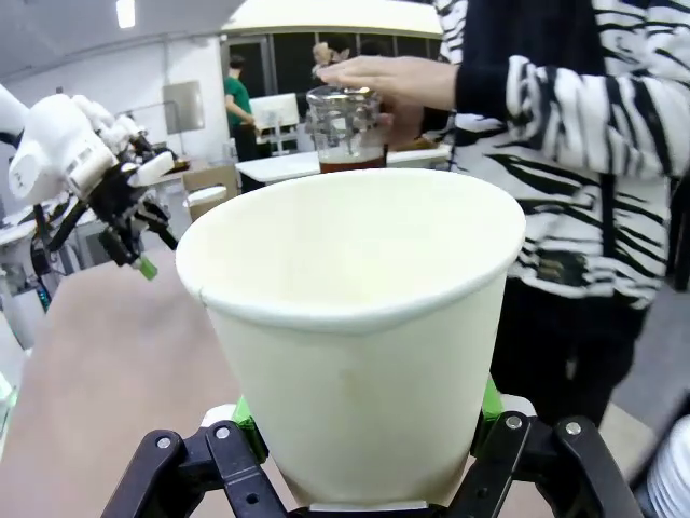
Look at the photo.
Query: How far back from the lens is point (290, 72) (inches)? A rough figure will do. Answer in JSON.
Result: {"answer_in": 218}
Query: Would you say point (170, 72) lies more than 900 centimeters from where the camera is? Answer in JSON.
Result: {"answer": false}
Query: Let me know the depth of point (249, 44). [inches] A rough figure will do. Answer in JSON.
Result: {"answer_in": 203}
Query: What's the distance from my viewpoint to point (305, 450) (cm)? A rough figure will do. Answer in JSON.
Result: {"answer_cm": 8}
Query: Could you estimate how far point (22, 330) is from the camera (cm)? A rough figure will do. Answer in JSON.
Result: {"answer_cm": 180}
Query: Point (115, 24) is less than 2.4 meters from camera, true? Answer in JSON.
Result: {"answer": false}
